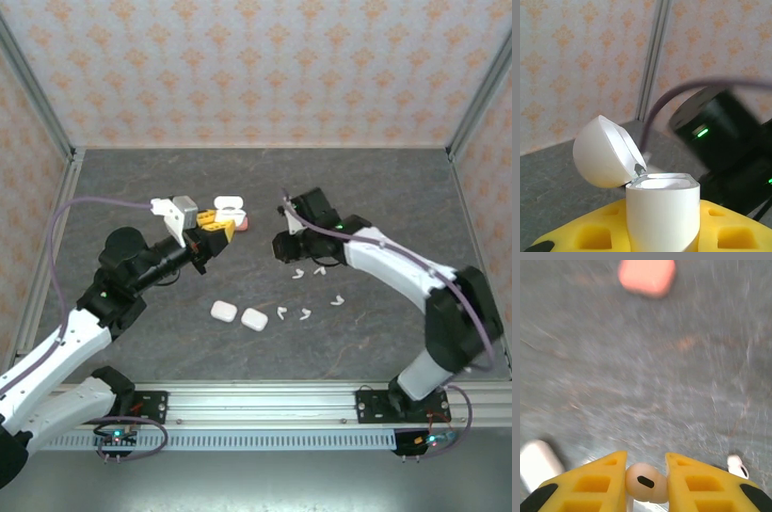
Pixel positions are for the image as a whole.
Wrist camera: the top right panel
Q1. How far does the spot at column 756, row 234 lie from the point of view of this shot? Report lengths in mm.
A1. Roughly 64 mm from the viewpoint.

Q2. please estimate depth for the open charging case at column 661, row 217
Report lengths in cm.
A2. It's 6.2 cm away.

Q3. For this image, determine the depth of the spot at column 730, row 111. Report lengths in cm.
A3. The spot at column 730, row 111 sits about 20.7 cm away.

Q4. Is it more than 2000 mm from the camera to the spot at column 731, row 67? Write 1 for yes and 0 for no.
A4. 0

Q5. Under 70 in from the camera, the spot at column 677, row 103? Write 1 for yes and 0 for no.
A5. 1

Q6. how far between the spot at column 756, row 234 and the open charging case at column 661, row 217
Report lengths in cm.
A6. Somewhere around 2.6 cm.

